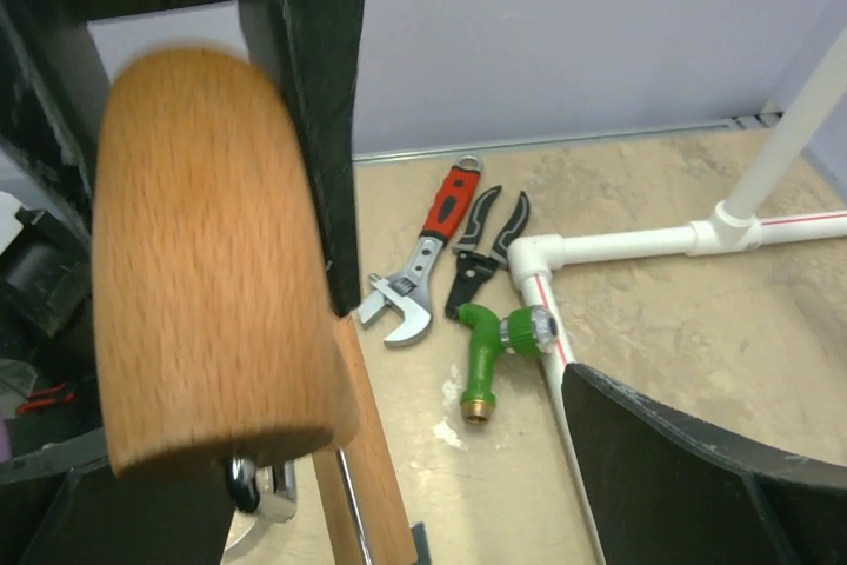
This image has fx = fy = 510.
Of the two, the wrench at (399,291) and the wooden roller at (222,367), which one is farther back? the wrench
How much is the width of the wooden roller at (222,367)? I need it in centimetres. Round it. 3 centimetres
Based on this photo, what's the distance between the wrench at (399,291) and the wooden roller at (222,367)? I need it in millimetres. 405 millimetres
